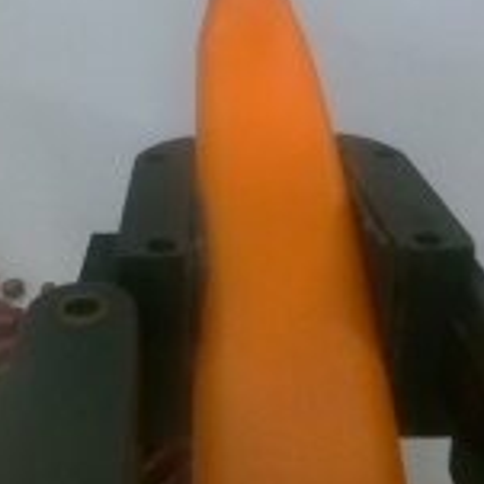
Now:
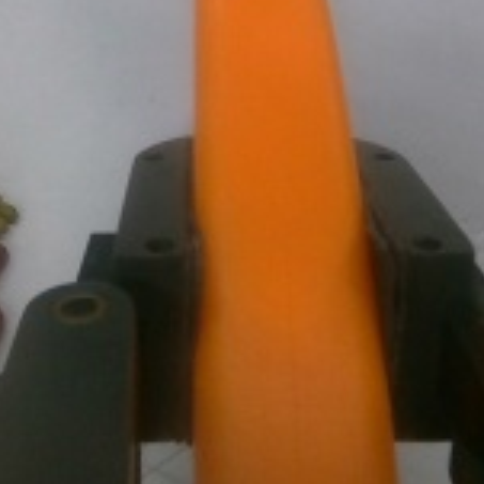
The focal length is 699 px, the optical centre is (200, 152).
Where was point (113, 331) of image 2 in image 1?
on the gripper
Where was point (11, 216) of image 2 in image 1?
hidden
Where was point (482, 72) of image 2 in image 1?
out of view
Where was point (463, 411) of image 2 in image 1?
on the gripper
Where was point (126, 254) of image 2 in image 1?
on the gripper
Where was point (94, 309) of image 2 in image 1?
on the gripper
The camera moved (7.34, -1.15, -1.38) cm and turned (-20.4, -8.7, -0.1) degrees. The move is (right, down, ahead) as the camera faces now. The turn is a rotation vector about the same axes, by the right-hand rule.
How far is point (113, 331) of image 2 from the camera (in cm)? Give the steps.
Same point in image 1: it moves with the camera, so can't triangulate
Estimated depth ≈ 6.6 cm
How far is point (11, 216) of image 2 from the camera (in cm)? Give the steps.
Same point in image 1: hidden, so can't triangulate
Estimated depth ≈ 16.7 cm
